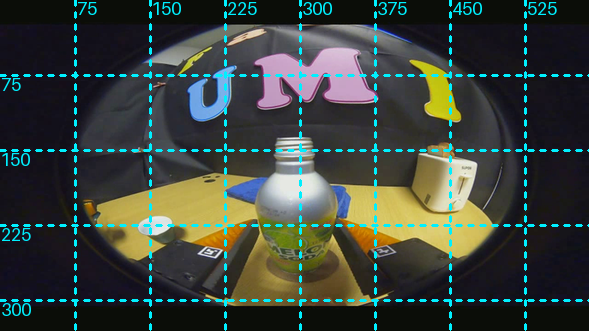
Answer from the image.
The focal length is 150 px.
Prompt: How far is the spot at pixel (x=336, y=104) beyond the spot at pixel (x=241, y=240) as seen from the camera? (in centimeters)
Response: 27.8cm

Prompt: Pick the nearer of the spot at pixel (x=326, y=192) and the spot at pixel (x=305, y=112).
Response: the spot at pixel (x=326, y=192)

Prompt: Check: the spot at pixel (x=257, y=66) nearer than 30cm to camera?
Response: nope

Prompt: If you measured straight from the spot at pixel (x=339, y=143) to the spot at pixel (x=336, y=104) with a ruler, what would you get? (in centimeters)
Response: 14.1cm

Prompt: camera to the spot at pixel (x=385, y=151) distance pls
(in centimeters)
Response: 38.7cm

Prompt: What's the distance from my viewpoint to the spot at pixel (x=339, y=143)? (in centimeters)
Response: 43.1cm

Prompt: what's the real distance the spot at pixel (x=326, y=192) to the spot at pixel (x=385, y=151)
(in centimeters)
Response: 38.1cm

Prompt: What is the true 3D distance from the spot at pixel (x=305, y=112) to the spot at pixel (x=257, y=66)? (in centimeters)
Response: 28.8cm

